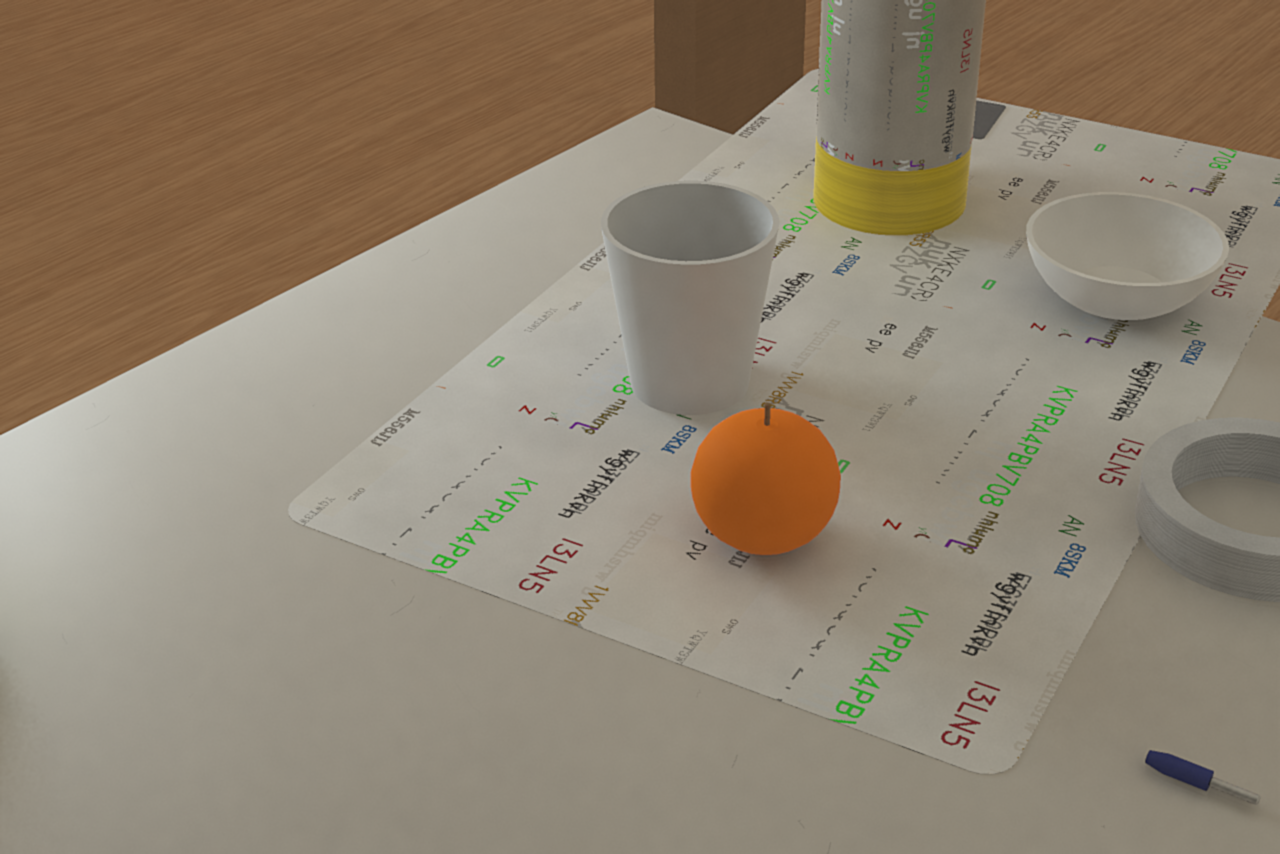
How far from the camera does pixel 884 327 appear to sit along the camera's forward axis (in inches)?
36.41

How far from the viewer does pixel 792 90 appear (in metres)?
1.172

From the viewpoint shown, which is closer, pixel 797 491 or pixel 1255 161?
pixel 797 491

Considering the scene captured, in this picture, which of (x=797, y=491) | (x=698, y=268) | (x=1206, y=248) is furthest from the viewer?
(x=1206, y=248)

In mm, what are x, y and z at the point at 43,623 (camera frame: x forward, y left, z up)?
(742, 247, -81)

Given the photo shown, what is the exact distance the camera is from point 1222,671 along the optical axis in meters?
0.707

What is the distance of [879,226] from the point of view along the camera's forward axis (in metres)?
1.004

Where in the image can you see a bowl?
[1125, 253]

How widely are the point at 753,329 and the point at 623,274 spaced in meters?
0.070

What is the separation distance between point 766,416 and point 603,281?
0.808 ft

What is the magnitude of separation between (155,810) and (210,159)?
1.936 m

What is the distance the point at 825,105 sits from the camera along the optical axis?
39.08 inches

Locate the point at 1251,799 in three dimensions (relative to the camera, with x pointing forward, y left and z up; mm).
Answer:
(644, -219, -134)

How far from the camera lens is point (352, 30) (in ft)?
9.368

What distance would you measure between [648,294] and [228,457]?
0.211 metres

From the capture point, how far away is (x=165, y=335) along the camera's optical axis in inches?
82.31

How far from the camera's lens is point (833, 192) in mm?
1011

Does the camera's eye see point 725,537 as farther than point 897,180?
No
